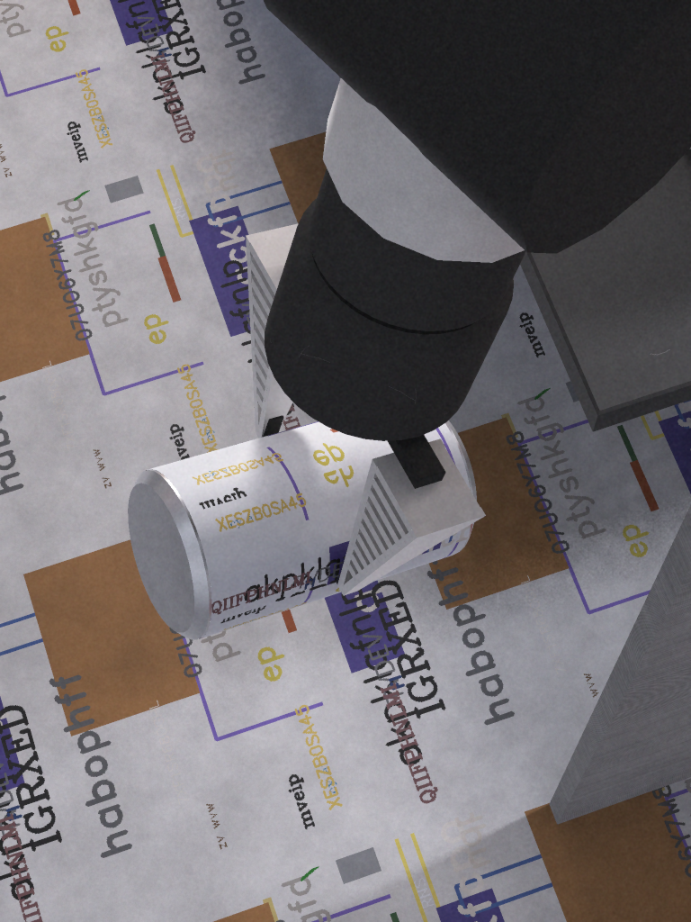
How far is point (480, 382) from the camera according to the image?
72.95 inches

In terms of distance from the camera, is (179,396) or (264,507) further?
(179,396)

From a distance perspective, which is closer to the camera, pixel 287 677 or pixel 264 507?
pixel 264 507

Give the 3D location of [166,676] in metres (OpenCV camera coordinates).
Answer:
(-0.170, 0.205, 1.740)

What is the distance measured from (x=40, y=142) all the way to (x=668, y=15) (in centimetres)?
160.1

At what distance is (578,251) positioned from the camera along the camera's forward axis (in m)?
1.171

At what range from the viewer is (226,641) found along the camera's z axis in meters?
1.752

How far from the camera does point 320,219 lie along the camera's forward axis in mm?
558

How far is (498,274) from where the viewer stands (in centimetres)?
54.9

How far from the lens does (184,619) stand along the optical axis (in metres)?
0.673

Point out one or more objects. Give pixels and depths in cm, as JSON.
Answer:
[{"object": "can", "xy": [260, 525], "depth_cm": 66.2}]

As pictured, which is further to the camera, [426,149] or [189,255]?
[189,255]

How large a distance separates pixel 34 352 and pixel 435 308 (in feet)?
4.474

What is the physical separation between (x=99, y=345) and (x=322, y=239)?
4.388ft

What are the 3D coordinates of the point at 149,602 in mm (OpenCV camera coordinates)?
(-190, 137, 1768)

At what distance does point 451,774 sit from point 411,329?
1193 millimetres

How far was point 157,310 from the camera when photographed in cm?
188.7

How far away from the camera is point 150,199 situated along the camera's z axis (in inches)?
76.22
